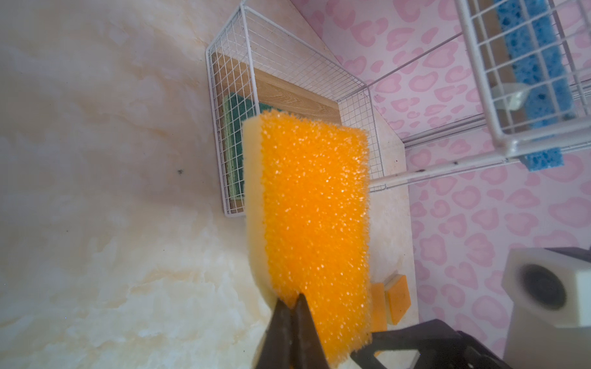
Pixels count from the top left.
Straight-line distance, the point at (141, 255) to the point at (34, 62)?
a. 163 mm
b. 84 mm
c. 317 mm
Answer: a. 163 mm
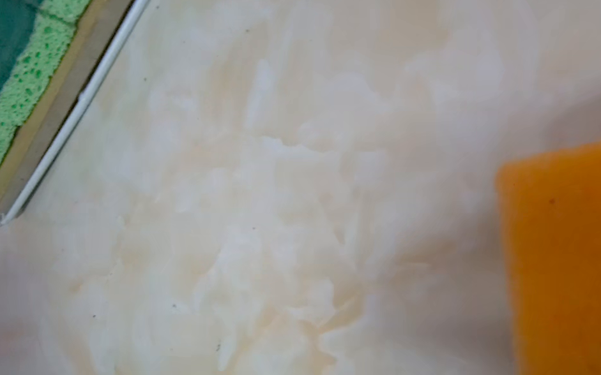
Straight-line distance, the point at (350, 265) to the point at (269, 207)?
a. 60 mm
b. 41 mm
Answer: b. 41 mm
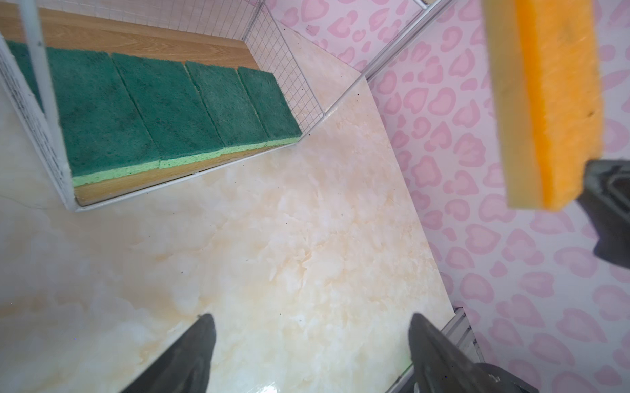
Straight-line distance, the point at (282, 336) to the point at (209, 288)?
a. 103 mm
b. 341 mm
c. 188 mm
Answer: a. 103 mm
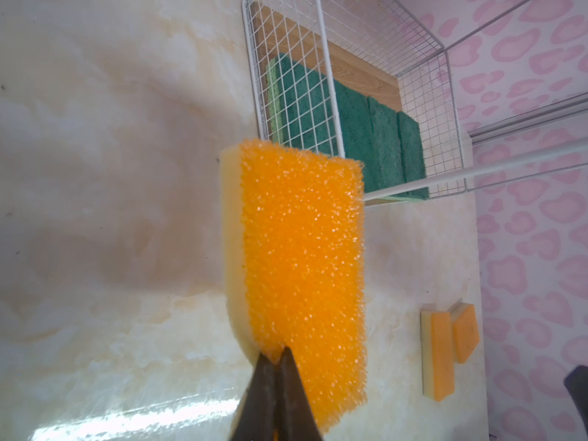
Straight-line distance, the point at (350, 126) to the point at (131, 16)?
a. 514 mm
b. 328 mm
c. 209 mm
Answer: c. 209 mm
